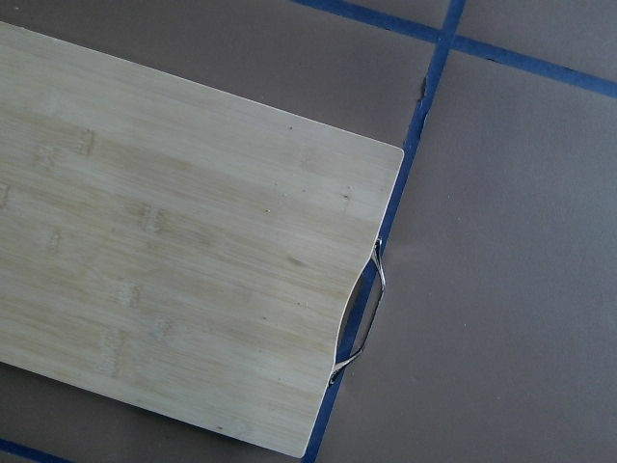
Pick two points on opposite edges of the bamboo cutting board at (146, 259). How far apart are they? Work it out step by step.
True size ≈ 24.0 cm
Endpoints: (103, 394), (202, 85)
Size in pixels = sqrt((202 - 103)^2 + (394 - 85)^2) = 324 px
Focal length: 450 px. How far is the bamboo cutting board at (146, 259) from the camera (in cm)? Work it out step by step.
Distance from the camera = focal length * true size / size in pixels = 450 * 24.0 / 324 = 33.3 cm
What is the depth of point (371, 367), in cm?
33.9
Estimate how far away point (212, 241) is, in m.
0.32
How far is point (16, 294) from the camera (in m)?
0.33
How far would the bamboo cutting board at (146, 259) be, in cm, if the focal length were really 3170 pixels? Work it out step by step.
Distance from the camera = focal length * true size / size in pixels = 3170 * 24.0 / 324 = 234.8 cm
